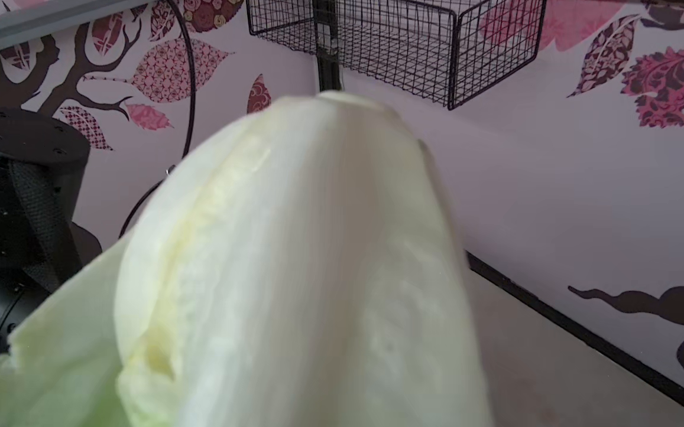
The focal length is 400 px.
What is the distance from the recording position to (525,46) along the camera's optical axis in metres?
0.497

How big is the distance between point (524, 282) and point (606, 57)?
1.079ft

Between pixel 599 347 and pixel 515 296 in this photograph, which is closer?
pixel 599 347

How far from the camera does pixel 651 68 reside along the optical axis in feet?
1.463

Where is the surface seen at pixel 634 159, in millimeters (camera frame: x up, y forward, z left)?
(59, 498, -313)

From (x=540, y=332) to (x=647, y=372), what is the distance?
0.372ft

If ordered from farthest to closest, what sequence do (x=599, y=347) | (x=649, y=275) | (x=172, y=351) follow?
(x=599, y=347), (x=649, y=275), (x=172, y=351)

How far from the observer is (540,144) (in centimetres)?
56.3

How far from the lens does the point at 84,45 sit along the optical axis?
47.4cm

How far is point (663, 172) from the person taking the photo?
1.595ft

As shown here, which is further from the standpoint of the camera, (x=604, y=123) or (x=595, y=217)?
(x=595, y=217)

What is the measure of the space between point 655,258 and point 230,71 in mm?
615

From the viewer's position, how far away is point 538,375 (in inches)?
21.92

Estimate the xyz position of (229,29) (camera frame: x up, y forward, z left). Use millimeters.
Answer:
(279, 604, 185)

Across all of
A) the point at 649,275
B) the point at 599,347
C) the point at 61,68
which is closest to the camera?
the point at 61,68

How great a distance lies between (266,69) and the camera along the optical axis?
2.239ft

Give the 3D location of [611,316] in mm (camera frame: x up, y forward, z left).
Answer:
(-122, 600, -341)

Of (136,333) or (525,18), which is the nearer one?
(136,333)

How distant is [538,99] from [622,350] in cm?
32.3

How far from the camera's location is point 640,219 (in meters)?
0.525

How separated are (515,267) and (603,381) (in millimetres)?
174

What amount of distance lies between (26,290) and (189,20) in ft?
1.611

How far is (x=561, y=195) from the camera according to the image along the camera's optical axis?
57.5cm
